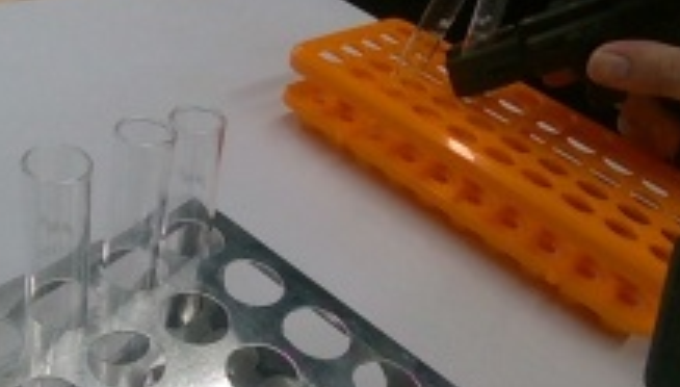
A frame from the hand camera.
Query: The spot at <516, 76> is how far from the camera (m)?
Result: 0.384 m
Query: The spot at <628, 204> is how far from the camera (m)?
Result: 0.364 m
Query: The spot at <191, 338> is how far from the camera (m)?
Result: 0.167 m
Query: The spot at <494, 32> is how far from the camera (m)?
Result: 0.386 m
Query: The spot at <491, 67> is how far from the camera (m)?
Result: 0.385 m
